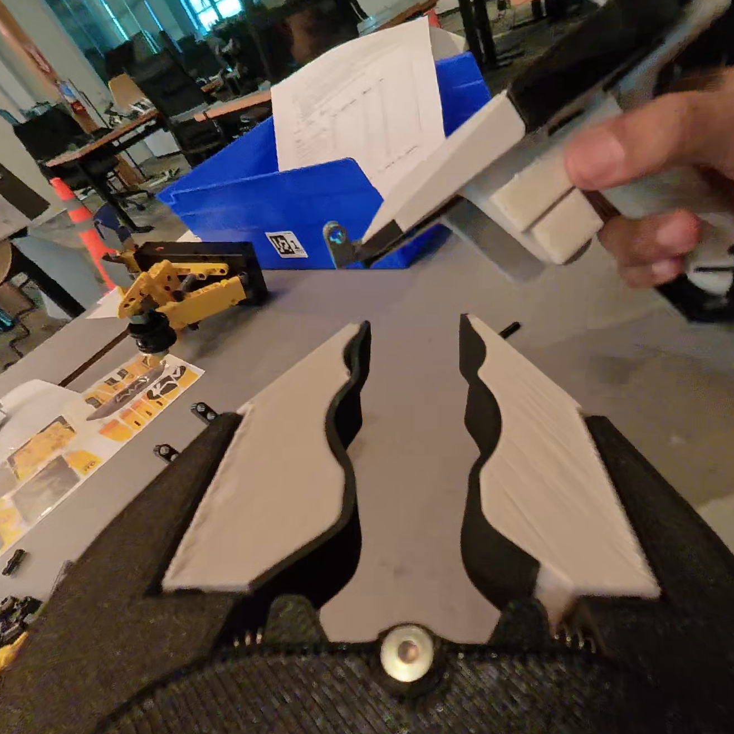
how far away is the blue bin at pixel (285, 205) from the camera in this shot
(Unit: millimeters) 399
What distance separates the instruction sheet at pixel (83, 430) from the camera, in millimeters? 408
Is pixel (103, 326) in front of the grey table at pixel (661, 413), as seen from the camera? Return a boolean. false
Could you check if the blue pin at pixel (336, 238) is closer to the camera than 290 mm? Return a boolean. true
